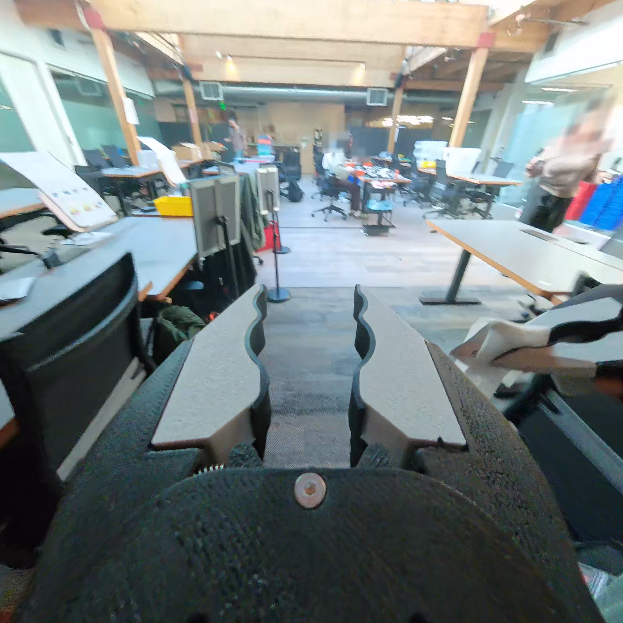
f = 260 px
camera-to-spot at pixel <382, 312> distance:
109 mm.
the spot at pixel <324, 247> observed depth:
3650 mm.
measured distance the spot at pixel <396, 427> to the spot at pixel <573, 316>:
255 mm.
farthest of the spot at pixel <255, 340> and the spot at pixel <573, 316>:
The spot at pixel <573, 316>.
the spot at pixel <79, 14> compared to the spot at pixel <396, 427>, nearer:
The spot at pixel <396, 427>.
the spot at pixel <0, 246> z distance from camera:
2824 mm.
